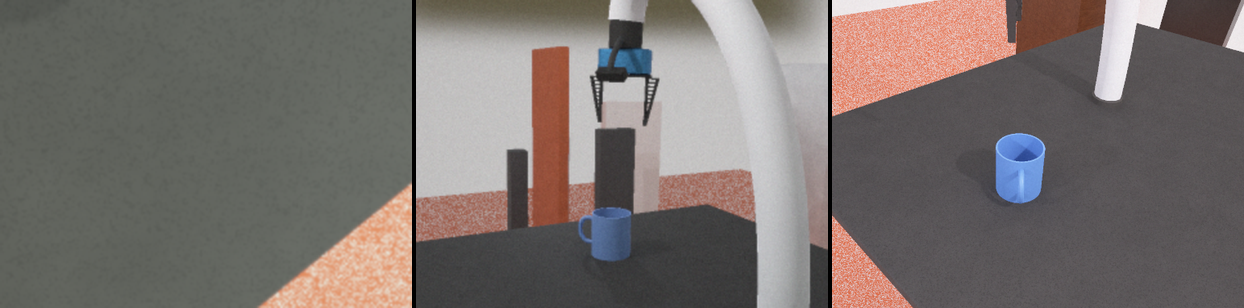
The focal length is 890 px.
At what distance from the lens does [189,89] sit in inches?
18.10

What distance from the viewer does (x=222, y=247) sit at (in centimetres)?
52.5

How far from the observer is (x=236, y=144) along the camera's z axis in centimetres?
48.3

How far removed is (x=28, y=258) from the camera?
514 millimetres

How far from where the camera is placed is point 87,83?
1.479 feet

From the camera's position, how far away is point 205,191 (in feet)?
1.637
